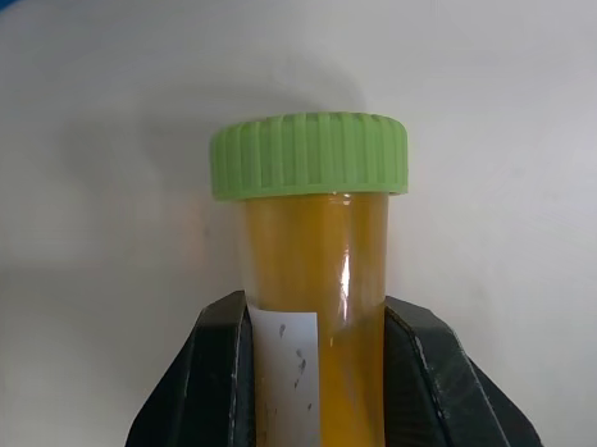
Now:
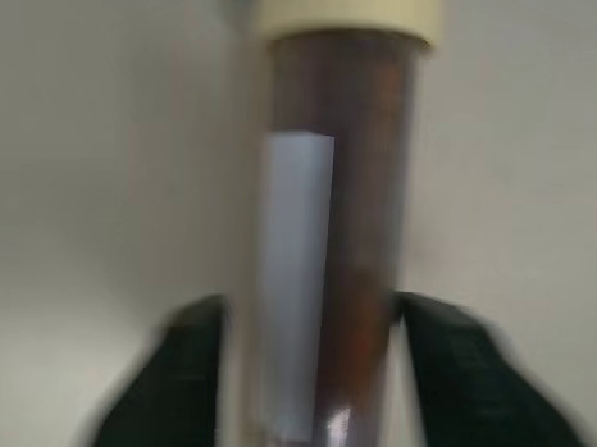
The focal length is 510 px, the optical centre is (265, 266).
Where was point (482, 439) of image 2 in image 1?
on the gripper
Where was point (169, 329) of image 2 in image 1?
on the gripper
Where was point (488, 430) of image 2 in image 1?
on the gripper
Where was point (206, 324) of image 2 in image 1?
on the gripper
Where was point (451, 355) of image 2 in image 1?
on the gripper
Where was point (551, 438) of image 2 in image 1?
on the gripper
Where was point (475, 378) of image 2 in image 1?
on the gripper
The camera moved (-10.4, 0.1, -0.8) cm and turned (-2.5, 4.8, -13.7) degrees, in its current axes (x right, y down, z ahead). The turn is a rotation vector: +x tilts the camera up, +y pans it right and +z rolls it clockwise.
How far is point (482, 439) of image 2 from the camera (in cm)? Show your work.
Same point in image 1: it moves with the camera, so can't triangulate
Depth by eye ~ 6.6 cm
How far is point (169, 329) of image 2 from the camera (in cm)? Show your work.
Same point in image 1: it moves with the camera, so can't triangulate
Depth by eye ~ 8.6 cm
